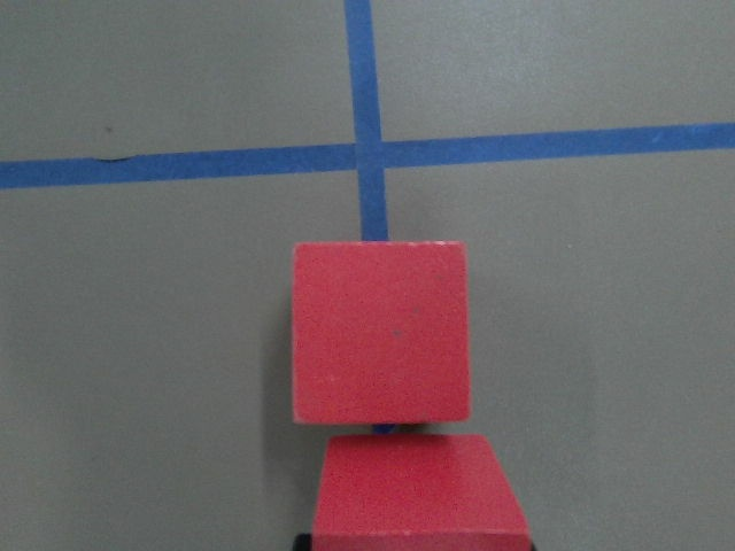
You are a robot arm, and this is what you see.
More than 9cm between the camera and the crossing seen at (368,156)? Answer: Yes
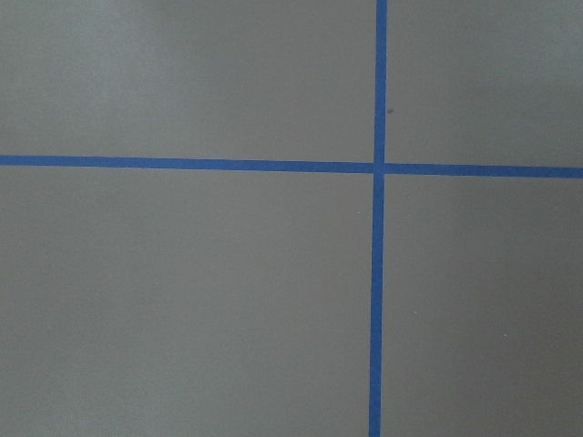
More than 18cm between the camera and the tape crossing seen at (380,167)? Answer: Yes
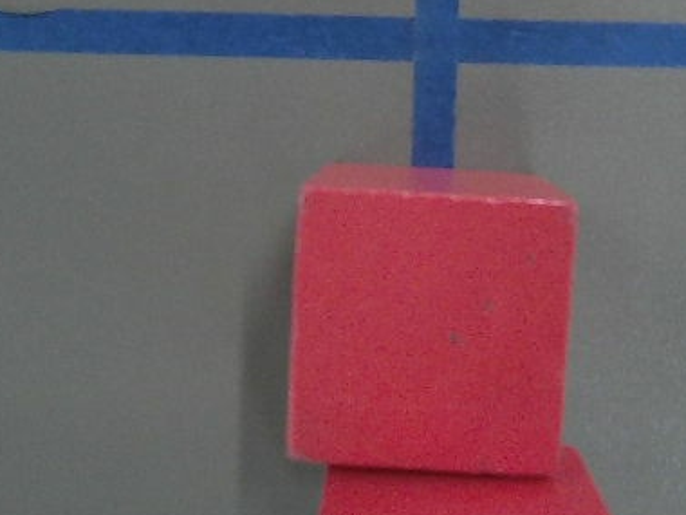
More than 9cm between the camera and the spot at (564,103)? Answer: Yes
